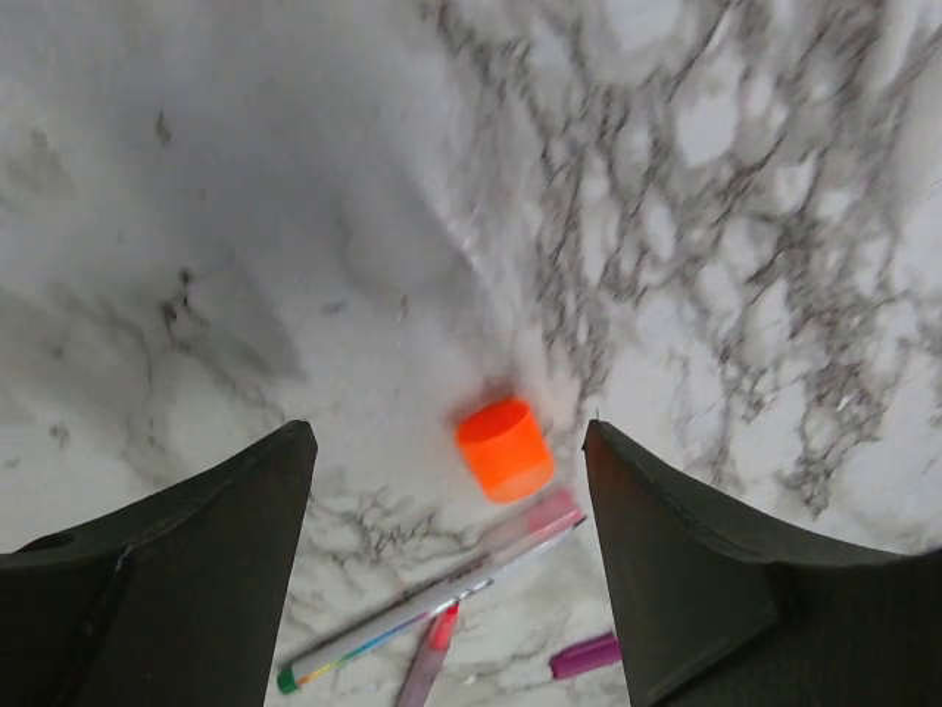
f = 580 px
Q: If someone denied that the orange cap near x=502, y=445 is nearer the camera than the magenta cap near x=599, y=651, would they be wrong or right?
A: wrong
Q: For a time-of-flight sensor at the lens, would the magenta cap near x=599, y=651 or the orange cap near x=502, y=445 return its echo later? Answer the orange cap near x=502, y=445 or the magenta cap near x=599, y=651.
A: the magenta cap
Q: If the photo were a map with north at the top, would the magenta cap near x=599, y=651 be north of the orange cap near x=502, y=445?
A: no
